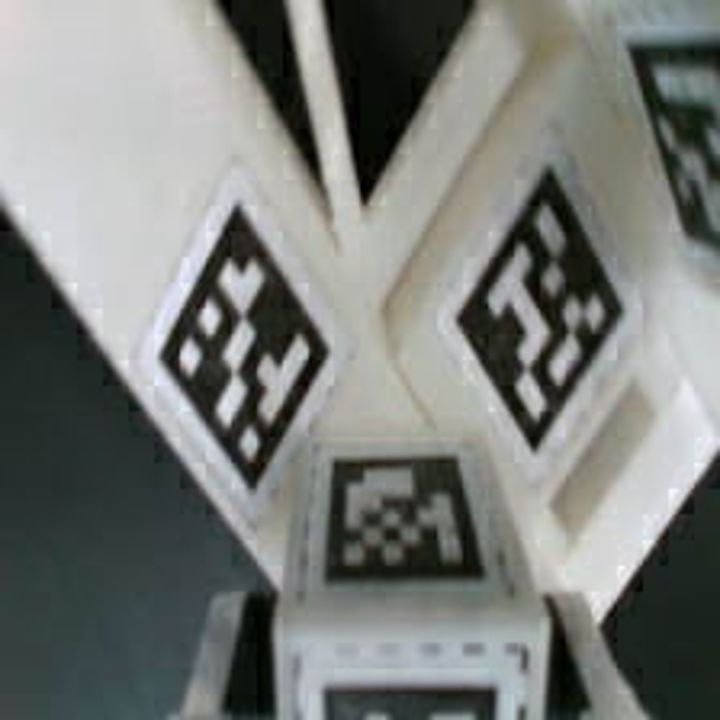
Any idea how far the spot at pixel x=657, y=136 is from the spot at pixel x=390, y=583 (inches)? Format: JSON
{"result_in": 2.1}

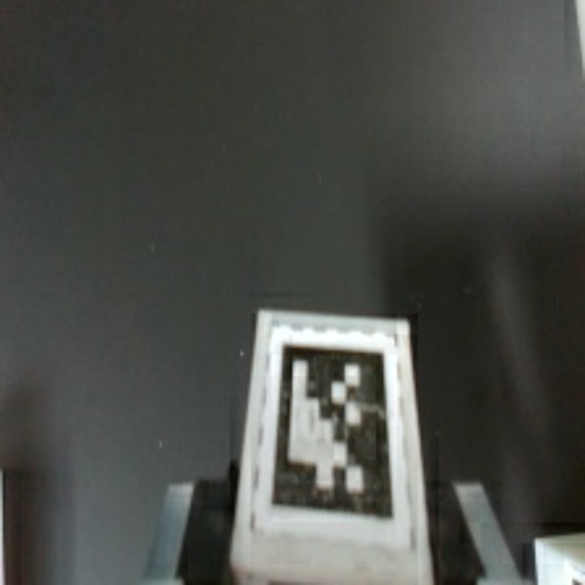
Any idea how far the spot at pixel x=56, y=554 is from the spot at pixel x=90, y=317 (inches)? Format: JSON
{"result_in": 2.6}

